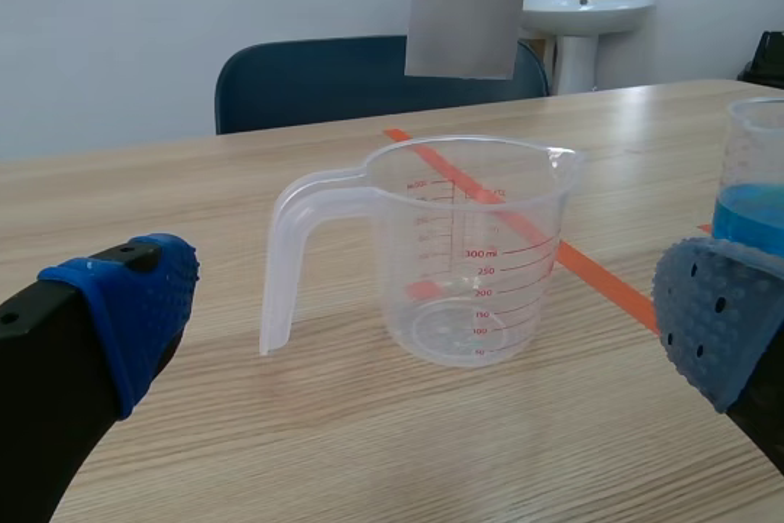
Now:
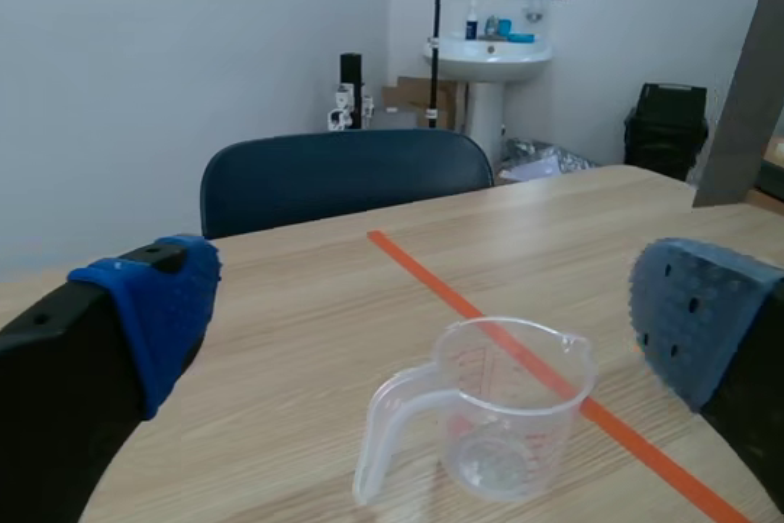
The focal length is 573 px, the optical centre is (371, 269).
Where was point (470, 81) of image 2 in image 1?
[558, 36]
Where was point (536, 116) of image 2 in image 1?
[633, 75]
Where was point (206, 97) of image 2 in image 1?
hidden
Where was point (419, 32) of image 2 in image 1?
out of view
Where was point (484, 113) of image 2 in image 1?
[573, 70]
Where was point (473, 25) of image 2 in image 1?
out of view
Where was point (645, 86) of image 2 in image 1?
[765, 34]
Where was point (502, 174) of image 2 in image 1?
hidden
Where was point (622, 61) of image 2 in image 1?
[738, 8]
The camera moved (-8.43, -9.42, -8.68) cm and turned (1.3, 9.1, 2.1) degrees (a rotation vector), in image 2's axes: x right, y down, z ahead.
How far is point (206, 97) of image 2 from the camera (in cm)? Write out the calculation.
Match in image 1: hidden, so can't triangulate
Depth by eye ≈ 187.6 cm
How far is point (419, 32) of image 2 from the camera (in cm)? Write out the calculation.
Match in image 1: out of view, so can't triangulate
Depth by eye ≈ 266.8 cm
